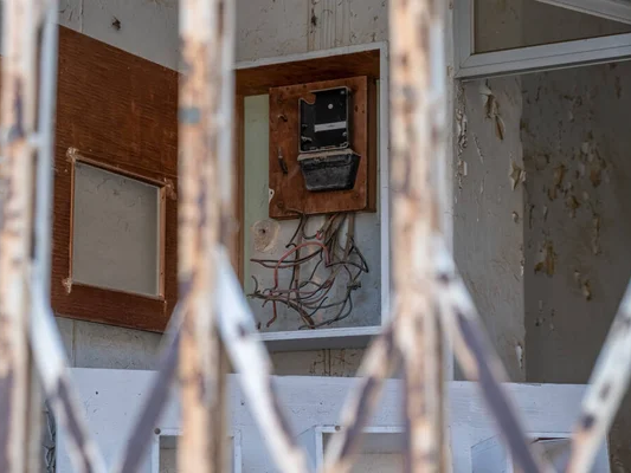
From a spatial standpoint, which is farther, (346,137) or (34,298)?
(346,137)

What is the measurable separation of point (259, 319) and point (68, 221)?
1814 mm

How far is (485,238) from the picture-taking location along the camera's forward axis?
9204mm

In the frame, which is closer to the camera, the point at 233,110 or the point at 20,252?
the point at 20,252

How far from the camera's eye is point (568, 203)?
1138cm

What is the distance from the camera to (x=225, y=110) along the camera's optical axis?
9.66ft

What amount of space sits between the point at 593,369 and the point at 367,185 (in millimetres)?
2517

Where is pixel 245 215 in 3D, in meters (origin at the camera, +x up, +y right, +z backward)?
(0.10, -0.33, -10.17)

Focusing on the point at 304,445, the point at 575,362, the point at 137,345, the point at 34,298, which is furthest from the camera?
the point at 575,362

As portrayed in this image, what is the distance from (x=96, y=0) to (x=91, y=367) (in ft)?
5.10

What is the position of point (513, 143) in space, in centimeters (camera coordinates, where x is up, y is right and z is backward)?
(43, 91, -985)

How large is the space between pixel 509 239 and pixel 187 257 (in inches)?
268

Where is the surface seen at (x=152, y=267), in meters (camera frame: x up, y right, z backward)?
(-0.13, -0.69, -8.96)

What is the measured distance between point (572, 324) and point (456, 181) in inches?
99.7

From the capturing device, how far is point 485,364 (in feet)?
8.47

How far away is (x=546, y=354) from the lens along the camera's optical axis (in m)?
10.4

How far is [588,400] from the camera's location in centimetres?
256

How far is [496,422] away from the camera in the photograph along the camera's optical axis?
8.43ft

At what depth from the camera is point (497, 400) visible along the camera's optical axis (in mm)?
2552

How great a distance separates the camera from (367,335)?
28.1ft

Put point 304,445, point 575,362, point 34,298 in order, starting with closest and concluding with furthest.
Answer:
1. point 34,298
2. point 304,445
3. point 575,362

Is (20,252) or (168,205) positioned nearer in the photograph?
(20,252)

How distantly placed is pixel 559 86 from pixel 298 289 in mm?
2193
